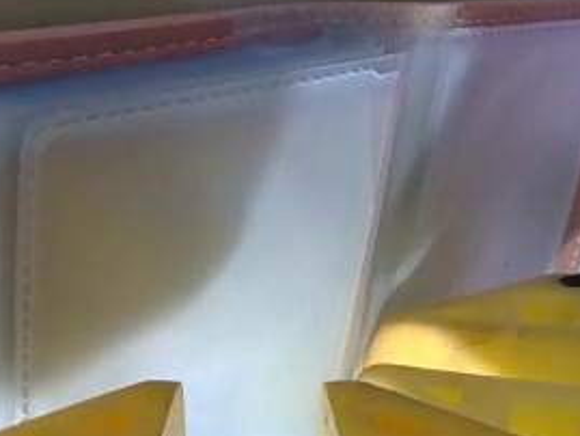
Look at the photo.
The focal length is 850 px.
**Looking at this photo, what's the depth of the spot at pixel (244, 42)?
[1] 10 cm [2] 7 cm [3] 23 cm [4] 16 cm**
[1] 10 cm

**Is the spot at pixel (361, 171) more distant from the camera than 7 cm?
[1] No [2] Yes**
[2] Yes

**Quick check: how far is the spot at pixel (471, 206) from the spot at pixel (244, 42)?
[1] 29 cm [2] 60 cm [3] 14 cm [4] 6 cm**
[4] 6 cm

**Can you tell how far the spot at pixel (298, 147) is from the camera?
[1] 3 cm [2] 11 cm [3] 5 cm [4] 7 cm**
[2] 11 cm

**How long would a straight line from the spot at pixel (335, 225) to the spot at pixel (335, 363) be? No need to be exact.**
3 cm

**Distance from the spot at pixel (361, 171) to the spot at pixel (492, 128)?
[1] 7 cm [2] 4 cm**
[2] 4 cm

